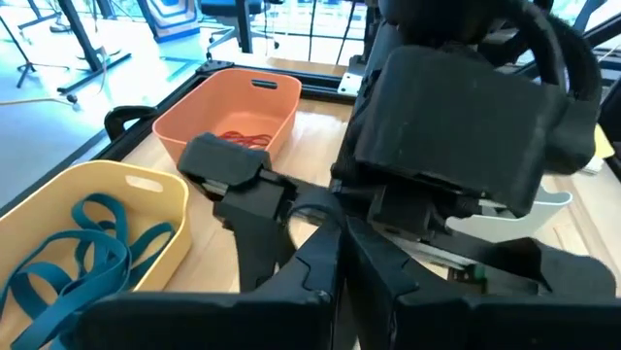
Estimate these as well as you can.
Prompt: farther from camera: the surface at (85, 301) or the surface at (161, 57)?
Response: The surface at (161, 57) sits farther back.

Prompt: farther from camera: the surface at (285, 46) or the surface at (428, 61)?
Response: The surface at (285, 46) sits farther back.

Prompt: farther from camera: the surface at (270, 47) or the surface at (303, 102)?
Response: The surface at (270, 47) sits farther back.

Prompt: distance from the surface at (285, 46) to the surface at (161, 57)? No need to be exact.
Response: It's about 1.2 m.

Prompt: Looking at this photo, what's the depth of the surface at (144, 91)? No need to be exact.
Response: Depth: 2.4 m.

